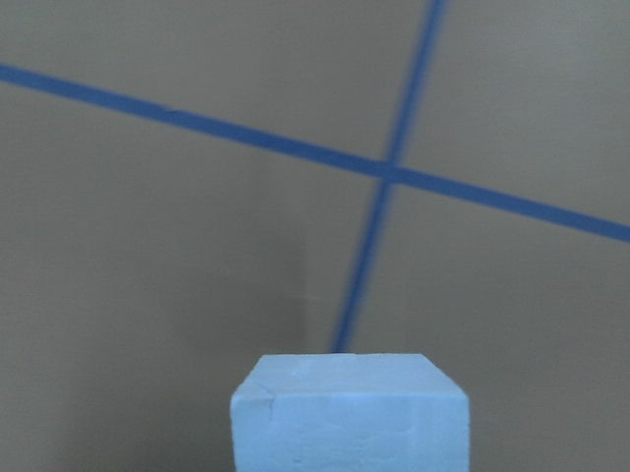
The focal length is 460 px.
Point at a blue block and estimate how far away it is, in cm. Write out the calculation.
Position in the image: (318, 412)
Endpoints: (231, 413), (468, 413)
Span in pixels = 468 - 231 = 237 px
True span ≈ 6.6 cm
Depth = focal length · true span / span in pixels = 460 · 6.6 / 237 = 12.8 cm
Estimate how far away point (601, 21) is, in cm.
28.8
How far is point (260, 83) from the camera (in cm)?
27.2
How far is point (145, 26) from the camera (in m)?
0.271
